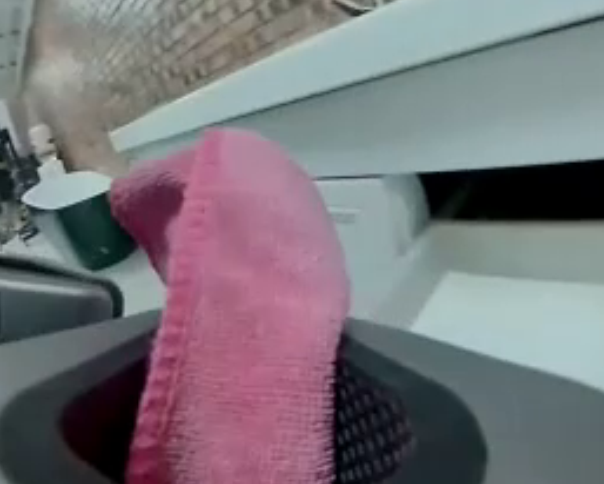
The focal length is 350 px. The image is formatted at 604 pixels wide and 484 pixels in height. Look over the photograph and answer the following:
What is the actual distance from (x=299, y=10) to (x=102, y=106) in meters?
1.966

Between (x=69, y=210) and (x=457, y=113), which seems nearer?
(x=457, y=113)

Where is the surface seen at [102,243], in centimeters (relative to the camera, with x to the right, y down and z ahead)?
(-135.3, 6.5, 223.3)

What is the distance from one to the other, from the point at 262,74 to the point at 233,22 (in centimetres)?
81.5

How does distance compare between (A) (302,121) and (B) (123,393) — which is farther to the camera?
(A) (302,121)

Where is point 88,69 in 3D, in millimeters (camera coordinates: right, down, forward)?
(-1521, -1165, 2008)

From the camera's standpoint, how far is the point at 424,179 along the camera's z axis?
0.404 metres

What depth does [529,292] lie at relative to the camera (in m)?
0.328

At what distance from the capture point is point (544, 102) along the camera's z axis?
0.722 feet

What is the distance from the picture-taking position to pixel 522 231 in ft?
1.065

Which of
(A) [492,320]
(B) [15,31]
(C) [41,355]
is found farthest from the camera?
(B) [15,31]

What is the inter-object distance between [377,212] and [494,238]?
121 mm

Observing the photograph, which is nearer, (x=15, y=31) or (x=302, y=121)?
(x=302, y=121)

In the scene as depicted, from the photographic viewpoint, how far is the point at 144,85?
4.988 ft

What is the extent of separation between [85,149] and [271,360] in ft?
11.831

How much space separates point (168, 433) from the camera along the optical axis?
6.9 centimetres

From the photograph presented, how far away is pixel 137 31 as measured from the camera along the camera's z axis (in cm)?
132.9

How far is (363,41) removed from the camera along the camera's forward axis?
243 millimetres

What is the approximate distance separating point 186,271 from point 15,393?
4.4 centimetres

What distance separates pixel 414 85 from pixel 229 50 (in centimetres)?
95.2

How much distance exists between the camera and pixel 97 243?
2.217 meters

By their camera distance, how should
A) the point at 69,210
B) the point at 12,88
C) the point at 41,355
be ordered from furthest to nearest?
the point at 12,88 → the point at 69,210 → the point at 41,355

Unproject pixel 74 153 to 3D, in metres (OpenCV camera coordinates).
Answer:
(-2.589, -0.889, 3.432)
